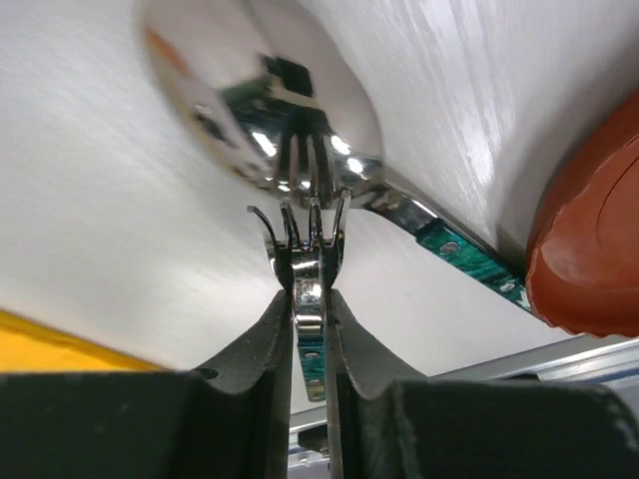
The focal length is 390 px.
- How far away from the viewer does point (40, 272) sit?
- 141 millimetres
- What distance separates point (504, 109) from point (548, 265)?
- 84 millimetres
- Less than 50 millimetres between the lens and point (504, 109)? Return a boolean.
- false
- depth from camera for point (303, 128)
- 97 millimetres
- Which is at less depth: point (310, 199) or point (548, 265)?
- point (310, 199)
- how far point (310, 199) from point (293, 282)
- 30 millimetres
